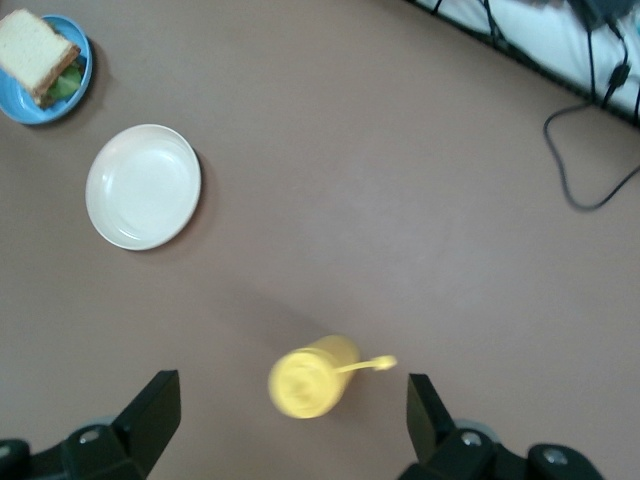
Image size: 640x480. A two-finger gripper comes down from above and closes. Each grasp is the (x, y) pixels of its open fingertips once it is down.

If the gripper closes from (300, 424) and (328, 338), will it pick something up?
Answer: Yes

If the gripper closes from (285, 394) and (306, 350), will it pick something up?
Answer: No

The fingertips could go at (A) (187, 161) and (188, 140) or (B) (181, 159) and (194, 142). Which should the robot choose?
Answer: B

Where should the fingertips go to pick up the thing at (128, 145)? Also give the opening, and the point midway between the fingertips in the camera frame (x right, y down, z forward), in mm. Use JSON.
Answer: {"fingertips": [[120, 252], [133, 222]], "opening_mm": 51, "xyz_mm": [-310, -7, 611]}

